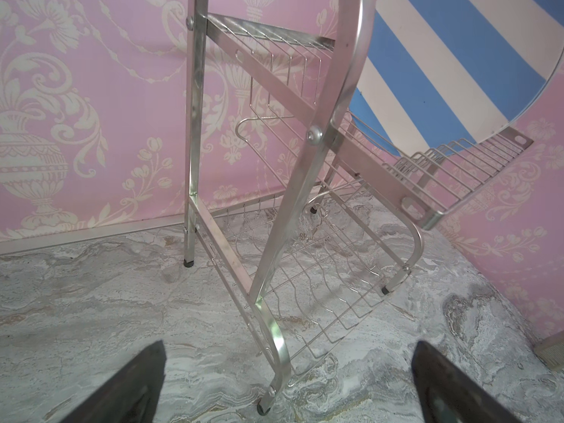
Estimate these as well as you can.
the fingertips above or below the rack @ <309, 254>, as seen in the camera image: Below
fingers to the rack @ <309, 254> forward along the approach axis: 0.368 meters
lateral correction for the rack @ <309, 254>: Right
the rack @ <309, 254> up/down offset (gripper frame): Down: 0.224 meters
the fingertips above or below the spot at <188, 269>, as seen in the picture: Below
